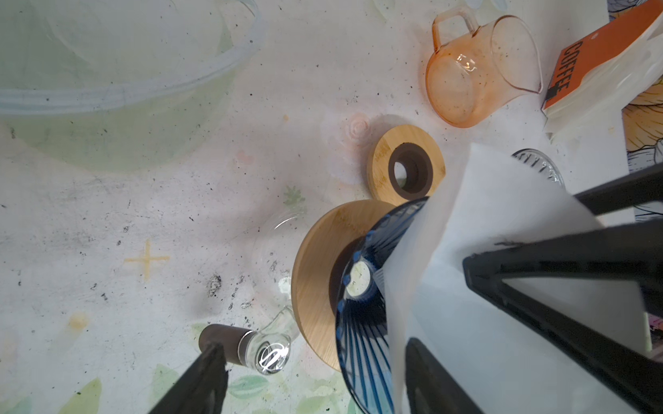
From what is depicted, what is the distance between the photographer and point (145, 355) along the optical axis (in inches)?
8.70

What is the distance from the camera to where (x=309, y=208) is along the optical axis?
0.284 meters

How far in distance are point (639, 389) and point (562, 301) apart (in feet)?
0.088

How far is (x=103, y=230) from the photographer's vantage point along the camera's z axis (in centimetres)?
21.4

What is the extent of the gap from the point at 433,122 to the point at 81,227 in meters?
0.384

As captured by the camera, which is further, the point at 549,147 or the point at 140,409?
the point at 549,147

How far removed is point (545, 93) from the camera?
0.455m

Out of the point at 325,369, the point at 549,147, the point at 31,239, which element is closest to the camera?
the point at 31,239

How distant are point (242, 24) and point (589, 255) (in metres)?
0.309

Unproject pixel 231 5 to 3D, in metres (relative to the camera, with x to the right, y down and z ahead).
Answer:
(-0.101, -0.190, 0.263)

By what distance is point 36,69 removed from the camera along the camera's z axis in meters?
0.200

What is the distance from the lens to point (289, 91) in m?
0.282

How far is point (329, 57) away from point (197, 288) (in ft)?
0.865

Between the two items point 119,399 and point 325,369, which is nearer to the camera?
point 119,399

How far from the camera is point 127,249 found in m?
0.220

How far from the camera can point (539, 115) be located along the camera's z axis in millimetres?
445

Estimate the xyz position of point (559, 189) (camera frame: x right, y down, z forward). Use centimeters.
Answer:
(8.8, -0.6, 11.0)
